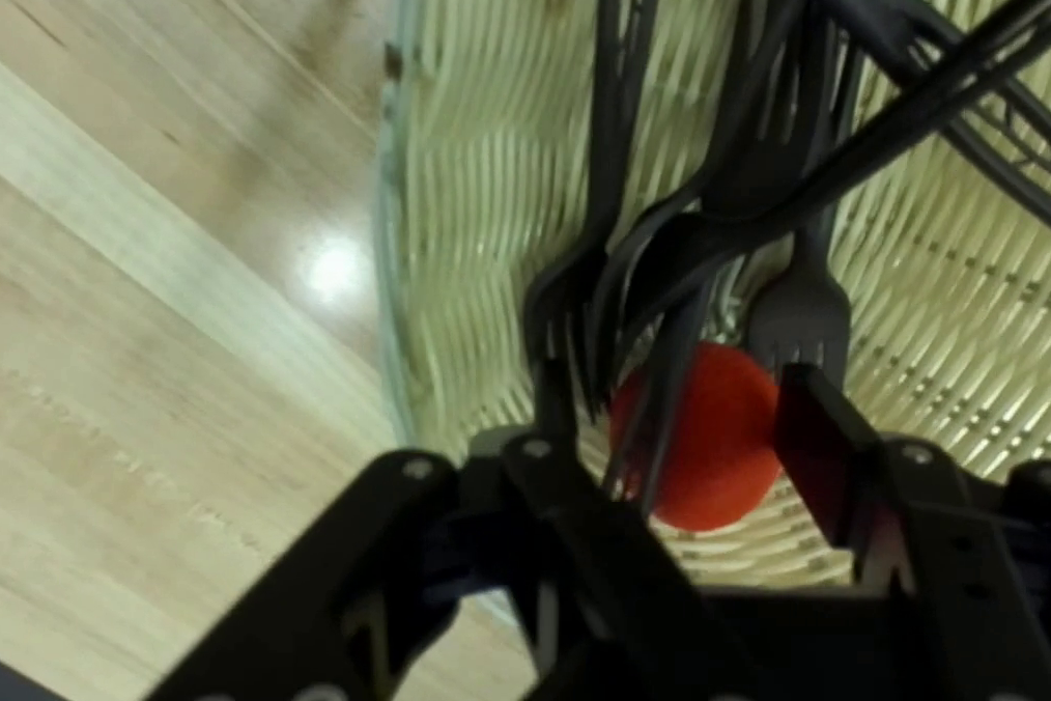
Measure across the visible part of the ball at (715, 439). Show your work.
Physical span ≈ 2.2 cm
Edge pixels: (675, 429), (775, 455)
Apparent span = √((775 - 675)² + (455 - 429)²) = 103 px
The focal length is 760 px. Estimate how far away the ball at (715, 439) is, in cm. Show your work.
Depth = focal length × physical span / apparent span = 760 × 2.2 / 103 = 16.2 cm
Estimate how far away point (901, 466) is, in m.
0.120
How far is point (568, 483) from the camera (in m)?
0.113
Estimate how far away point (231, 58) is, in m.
0.187
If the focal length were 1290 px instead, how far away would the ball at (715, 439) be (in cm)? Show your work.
Depth = focal length × physical span / apparent span = 1290 × 2.2 / 103 = 27.6 cm
